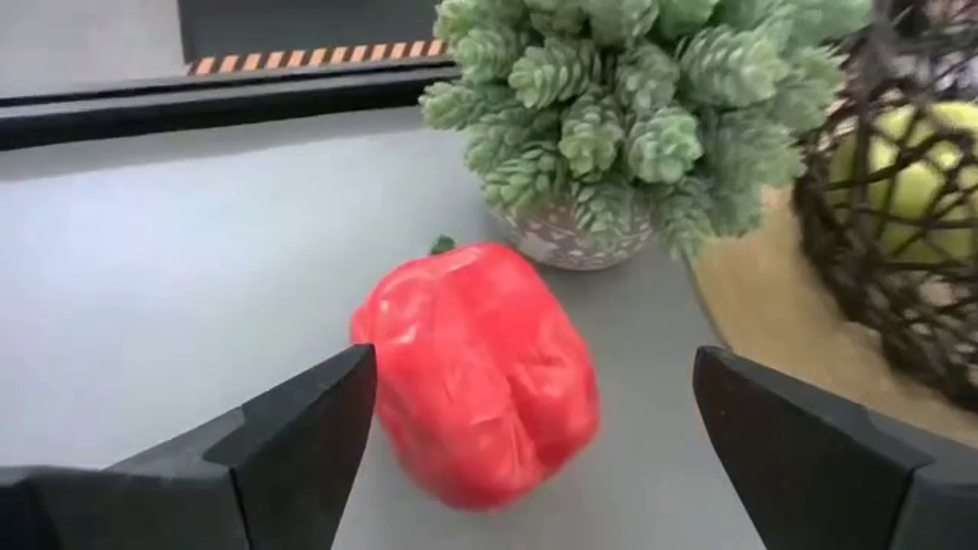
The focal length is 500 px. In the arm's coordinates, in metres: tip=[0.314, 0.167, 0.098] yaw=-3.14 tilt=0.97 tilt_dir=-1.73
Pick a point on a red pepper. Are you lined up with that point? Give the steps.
Red pepper: at (476, 375)
Going straight down, the gripper lands at: (500, 420)
Gap right in the image ≈ -0.008 m
Gap up in the image ≈ 0.013 m
Image right, in the arm's axes = (cos(yaw), sin(yaw)) = (cos(-3.14), sin(-3.14)) = (-1.000, -0.002)
Image up, in the arm's axes = (-sin(yaw), cos(yaw)) = (0.002, -1.000)
Move = gap right * image right + gap up * image up = -0.008 * (-1.000, -0.002) + 0.013 * (0.002, -1.000) = (0.008, -0.013) m
New position = tip + move = (0.314, 0.167) + (0.008, -0.013) = (0.322, 0.154) m
Length of the move = sqrt(0.008^2 + (-0.013)^2) = 0.015 m
Lined up (within 0.02 m)? 0.015 < 0.02, so yes
